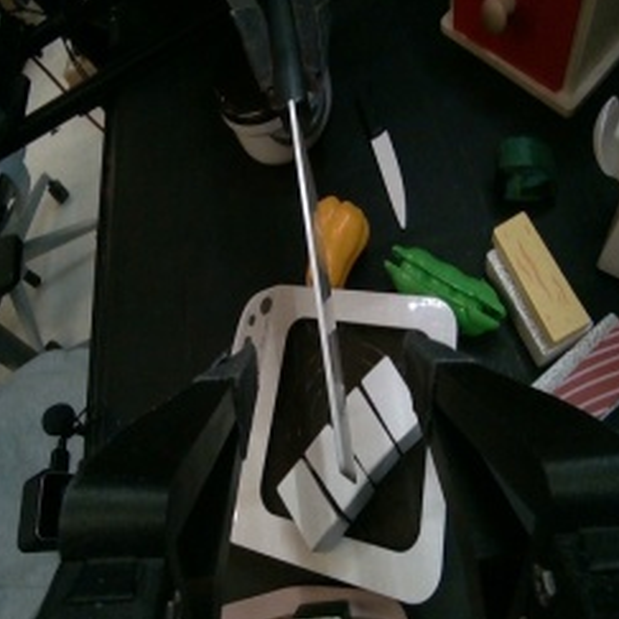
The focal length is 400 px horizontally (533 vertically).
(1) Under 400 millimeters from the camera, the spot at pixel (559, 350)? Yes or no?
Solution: yes
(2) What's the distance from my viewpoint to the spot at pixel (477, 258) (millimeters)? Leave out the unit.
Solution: 315
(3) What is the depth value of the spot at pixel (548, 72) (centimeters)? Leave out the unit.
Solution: 32.5
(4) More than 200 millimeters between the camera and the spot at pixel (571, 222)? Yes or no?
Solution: yes
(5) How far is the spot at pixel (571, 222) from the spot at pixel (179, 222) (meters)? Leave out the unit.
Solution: 0.365
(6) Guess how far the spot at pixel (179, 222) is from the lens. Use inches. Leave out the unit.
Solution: 16.9
